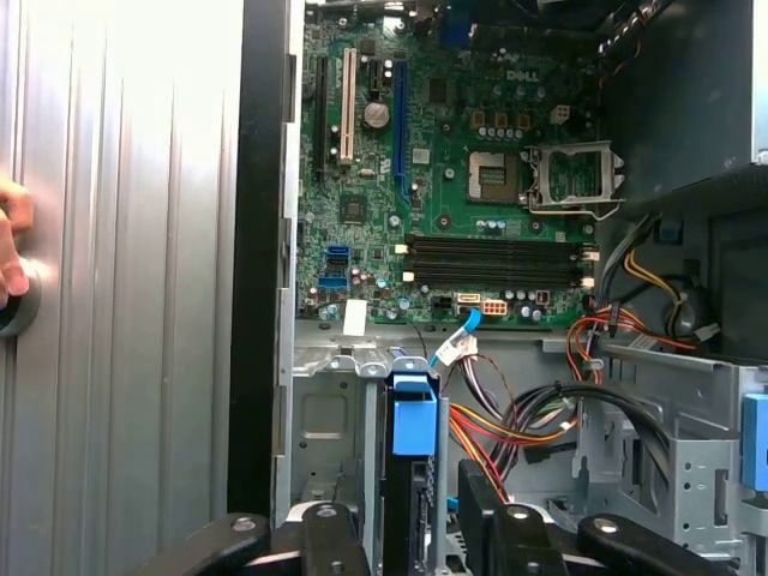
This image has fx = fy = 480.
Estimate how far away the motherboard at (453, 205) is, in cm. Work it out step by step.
Actual size ≈ 22.3 cm
Opposite edges: (449, 320), (461, 41)
Size in pixels = sqrt((461 - 449)^2 + (320 - 41)^2) = 279 px
Distance from the camera = focal length * actual size / size in pixels = 480 * 22.3 / 279 = 38.4 cm
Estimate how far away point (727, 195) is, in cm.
30.7
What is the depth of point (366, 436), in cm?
23.2
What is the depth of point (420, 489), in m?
0.234
